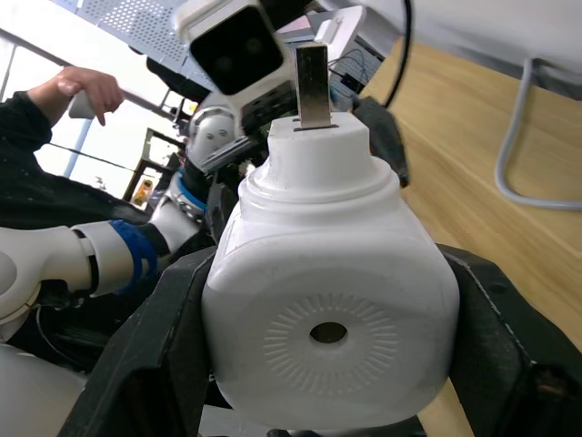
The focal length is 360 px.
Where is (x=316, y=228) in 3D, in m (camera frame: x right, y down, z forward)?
(0.005, 0.002, 0.072)

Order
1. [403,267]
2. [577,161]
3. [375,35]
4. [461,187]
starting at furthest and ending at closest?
[375,35] → [461,187] → [577,161] → [403,267]

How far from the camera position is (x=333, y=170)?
7.3cm

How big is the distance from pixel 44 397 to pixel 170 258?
0.542ft

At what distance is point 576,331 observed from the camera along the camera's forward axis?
0.790 feet

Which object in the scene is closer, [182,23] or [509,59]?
[182,23]

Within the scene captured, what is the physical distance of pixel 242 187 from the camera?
0.084 m

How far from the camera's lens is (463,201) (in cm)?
35.3

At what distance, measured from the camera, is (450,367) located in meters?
0.083

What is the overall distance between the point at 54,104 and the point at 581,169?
849 millimetres

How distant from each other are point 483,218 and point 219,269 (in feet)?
1.052

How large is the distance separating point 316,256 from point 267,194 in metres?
0.018

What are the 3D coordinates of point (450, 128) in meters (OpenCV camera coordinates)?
(0.181, -0.100, 0.401)

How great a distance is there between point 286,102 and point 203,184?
175 mm

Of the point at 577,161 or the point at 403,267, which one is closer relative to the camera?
the point at 403,267

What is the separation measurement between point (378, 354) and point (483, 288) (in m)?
0.027

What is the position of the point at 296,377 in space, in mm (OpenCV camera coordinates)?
(1, 37, 82)

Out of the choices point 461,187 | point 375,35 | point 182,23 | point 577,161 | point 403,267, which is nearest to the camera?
point 403,267

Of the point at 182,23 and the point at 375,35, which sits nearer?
the point at 182,23

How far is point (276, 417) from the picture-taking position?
0.087m

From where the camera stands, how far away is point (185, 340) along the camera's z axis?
6.6 centimetres

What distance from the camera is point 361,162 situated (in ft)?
0.247

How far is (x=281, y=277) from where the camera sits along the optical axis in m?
0.069
